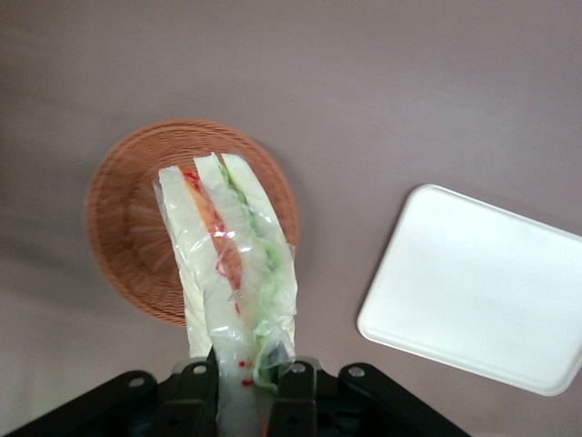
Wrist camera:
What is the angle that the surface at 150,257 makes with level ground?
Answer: 4°.
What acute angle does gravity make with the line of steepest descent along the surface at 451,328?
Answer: 89°.
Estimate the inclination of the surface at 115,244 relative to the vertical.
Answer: 37°.
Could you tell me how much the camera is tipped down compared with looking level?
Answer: 78°.
